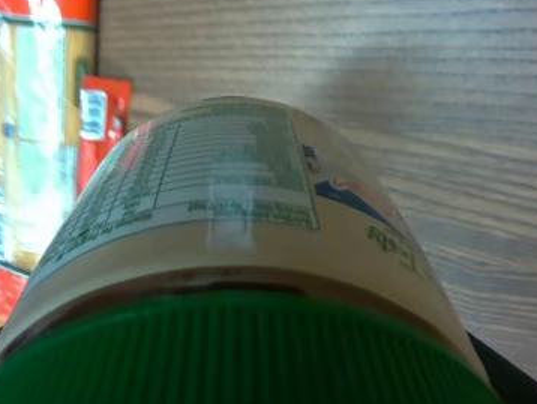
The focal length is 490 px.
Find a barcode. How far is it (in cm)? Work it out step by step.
Pixel: (92, 96)
Opposite edges: (94, 90), (94, 138)
Size in pixels = 138 - 90 = 48 px
True size ≈ 3.3 cm
Distance = focal length × true size / size in pixels = 490 × 3.3 / 48 = 33.7 cm
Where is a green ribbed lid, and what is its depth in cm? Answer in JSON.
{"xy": [230, 355], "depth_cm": 5.2}
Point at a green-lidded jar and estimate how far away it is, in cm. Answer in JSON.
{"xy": [236, 301], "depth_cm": 5.8}
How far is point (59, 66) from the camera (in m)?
0.321
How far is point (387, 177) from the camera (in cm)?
30.3
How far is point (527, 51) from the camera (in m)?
0.271
